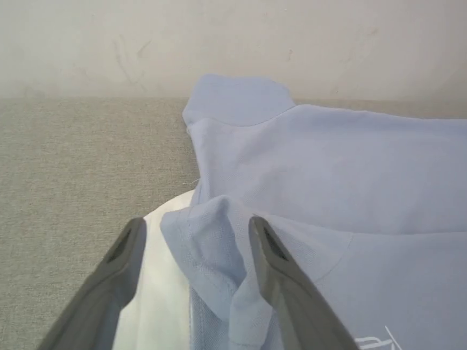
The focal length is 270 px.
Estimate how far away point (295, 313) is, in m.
0.068
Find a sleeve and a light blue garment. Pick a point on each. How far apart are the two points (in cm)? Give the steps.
Sleeve: pixel (239, 101), depth ≈ 32.2 cm
Light blue garment: pixel (404, 202), depth ≈ 25.7 cm
Difference across the image ≈ 19.5 cm
Depth difference = 32.2 - 25.7 = 6.5 cm
Straight-line distance = sqrt(difference across the image^2 + depth difference^2) = sqrt(19.5^2 + 6.5^2) = 20.6 cm
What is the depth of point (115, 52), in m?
0.405
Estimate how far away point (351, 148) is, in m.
0.301
